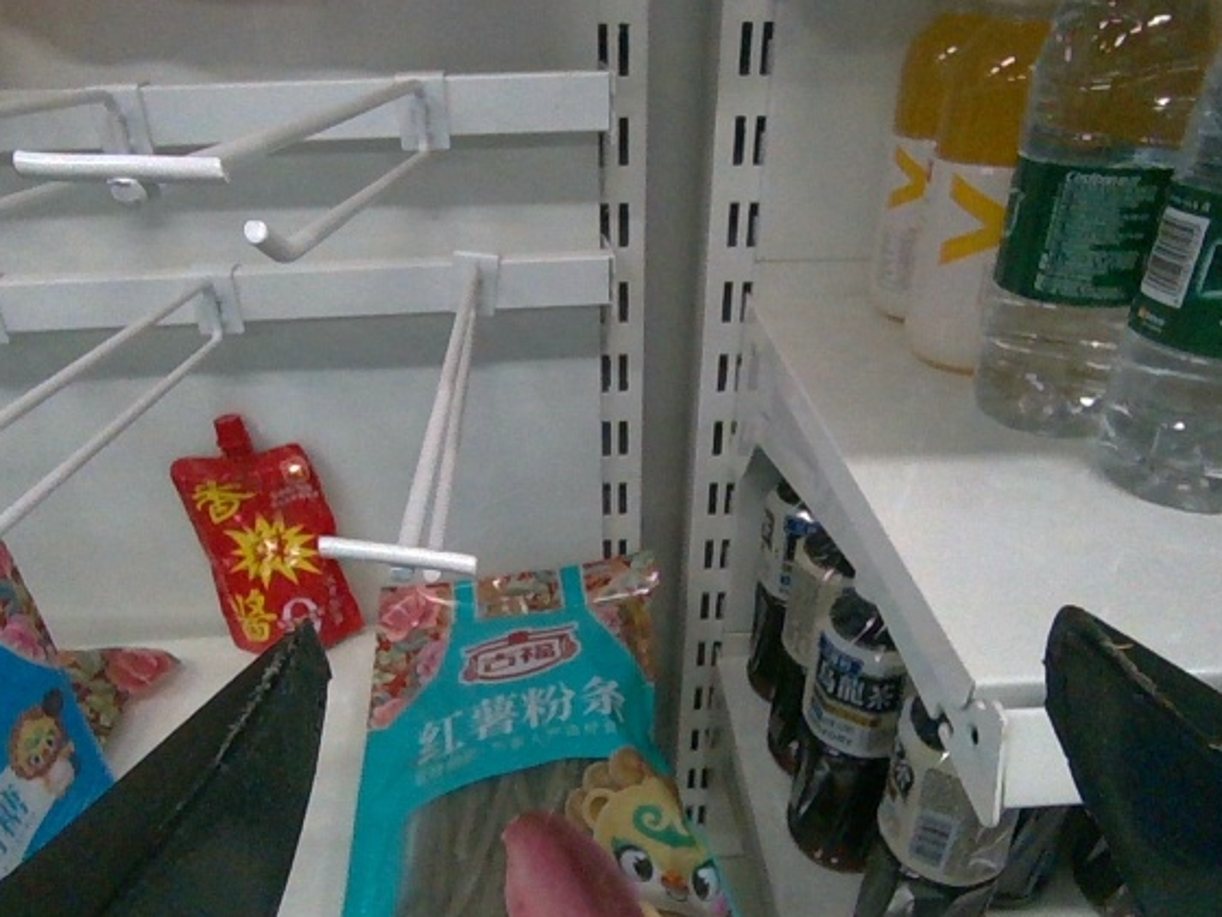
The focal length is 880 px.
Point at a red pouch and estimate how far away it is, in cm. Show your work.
Pixel: (256, 503)
Endpoints: (209, 556), (329, 511)
Span in the image = sqrt((329 - 209)^2 + (556 - 511)^2) = 128 px
Physical span ≈ 8.7 cm
Depth = focal length * physical span / span in the image = 880 * 8.7 / 128 = 59.8 cm
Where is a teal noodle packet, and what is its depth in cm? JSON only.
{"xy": [526, 839], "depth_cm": 42.7}
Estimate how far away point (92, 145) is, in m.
0.439
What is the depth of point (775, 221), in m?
0.534
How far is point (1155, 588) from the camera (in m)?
0.295
